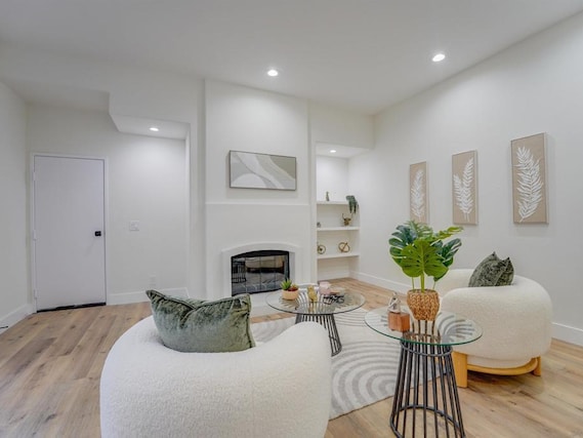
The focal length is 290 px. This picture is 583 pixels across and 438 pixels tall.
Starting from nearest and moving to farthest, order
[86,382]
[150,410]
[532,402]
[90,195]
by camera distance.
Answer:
[150,410], [532,402], [86,382], [90,195]

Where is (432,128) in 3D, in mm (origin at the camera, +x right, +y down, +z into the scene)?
(1968, -1256, 3956)

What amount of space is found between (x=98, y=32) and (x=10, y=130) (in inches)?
66.0

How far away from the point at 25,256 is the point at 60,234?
17.4 inches

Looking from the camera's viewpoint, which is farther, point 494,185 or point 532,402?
point 494,185

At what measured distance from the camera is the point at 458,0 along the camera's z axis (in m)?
2.39

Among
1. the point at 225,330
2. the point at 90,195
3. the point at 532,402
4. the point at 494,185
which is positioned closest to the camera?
the point at 225,330

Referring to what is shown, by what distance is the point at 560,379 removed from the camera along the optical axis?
2071 millimetres

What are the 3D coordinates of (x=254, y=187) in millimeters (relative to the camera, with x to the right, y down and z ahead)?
(-501, -436, 3921)

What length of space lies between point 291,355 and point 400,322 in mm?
842

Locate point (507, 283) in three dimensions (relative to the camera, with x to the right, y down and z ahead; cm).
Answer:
(167, 50, 220)

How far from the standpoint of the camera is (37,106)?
3768 mm

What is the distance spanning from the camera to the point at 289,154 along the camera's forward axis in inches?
163

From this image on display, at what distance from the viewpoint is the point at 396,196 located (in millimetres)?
4579

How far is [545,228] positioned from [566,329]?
38.2 inches

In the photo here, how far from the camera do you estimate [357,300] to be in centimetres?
254

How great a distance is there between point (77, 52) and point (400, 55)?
3.56 m

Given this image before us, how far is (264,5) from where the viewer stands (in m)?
2.47

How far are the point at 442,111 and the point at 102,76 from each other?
13.9 feet

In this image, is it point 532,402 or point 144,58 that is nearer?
point 532,402

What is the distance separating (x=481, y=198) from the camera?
3357 millimetres

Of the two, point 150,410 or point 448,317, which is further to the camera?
point 448,317

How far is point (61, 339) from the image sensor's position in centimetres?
294
